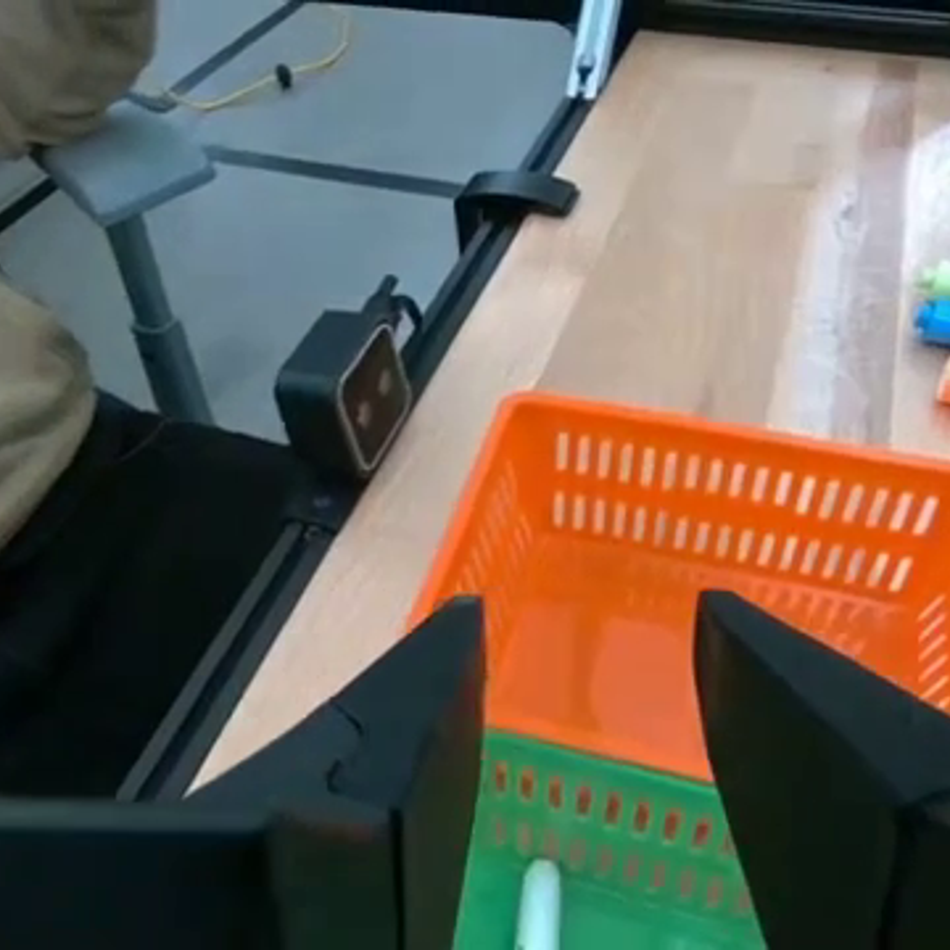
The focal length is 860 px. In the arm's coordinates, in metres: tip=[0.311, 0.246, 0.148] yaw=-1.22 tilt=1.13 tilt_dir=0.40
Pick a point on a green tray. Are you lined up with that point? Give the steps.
Green tray: at (605, 819)
Where the gripper would land, going straight down: below the image
Error right in the image ~ 0.003 m
Error up in the image ~ 0.021 m
Image right, in the arm's axes = (cos(yaw), sin(yaw)) = (cos(-1.22), sin(-1.22)) = (0.344, -0.939)
Image up, in the arm's axes = (-sin(yaw), cos(yaw)) = (0.939, 0.344)
Move = error right * image right + error up * image up = 0.003 * (0.344, -0.939) + 0.021 * (0.939, 0.344) = (0.021, 0.004) m
Goal = tip + move = (0.311, 0.246) + (0.021, 0.004) = (0.332, 0.250) m
Distance to move = sqrt(0.021**2 + 0.004**2) = 0.021 m
Lined up (within 0.02 m)? 0.021 >= 0.02, so no
